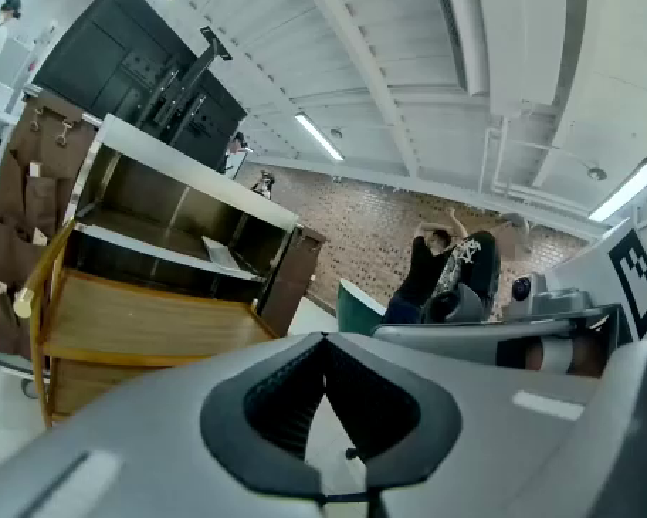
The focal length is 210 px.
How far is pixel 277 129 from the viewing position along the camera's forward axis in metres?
4.121

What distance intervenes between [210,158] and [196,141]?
0.176m

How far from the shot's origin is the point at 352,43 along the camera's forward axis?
4.345 ft

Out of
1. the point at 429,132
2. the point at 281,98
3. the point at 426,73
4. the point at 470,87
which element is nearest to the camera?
the point at 470,87

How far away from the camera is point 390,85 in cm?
186.4

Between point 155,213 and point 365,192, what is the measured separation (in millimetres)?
3511

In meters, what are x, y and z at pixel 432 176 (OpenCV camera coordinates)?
(1.846, -1.361, 3.213)

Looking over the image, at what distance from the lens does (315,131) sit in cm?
280.5

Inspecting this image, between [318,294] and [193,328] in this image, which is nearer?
[193,328]

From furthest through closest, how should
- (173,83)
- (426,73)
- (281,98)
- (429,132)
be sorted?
(281,98)
(429,132)
(426,73)
(173,83)

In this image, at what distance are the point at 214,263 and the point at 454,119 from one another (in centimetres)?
275.3

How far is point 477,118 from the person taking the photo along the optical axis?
5.620ft

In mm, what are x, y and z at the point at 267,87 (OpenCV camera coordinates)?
(-865, -2572, 2575)

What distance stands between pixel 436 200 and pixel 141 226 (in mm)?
3532

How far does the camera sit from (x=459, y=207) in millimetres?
2878

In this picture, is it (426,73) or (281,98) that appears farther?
(281,98)

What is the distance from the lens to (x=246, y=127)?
449.3 cm

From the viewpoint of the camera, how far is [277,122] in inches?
149.62

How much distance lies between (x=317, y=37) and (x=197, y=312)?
2628mm

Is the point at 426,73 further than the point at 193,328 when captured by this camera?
Yes

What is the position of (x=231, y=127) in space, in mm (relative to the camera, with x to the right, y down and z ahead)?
(-651, -913, 1265)

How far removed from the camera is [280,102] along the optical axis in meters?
2.901

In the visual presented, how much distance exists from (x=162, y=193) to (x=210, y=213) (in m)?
0.261
